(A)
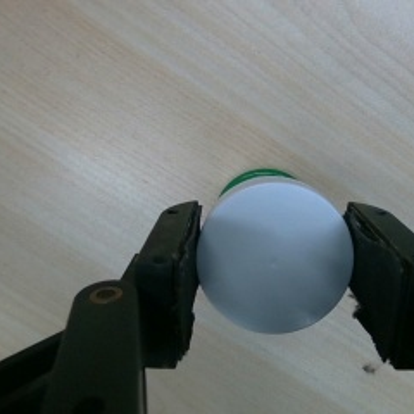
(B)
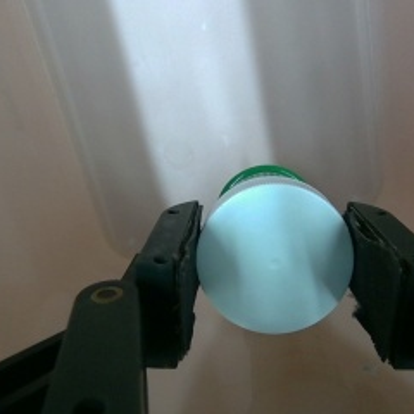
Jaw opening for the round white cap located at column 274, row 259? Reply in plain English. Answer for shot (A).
The round white cap located at column 274, row 259 is approximately 3.6 centimetres in width.

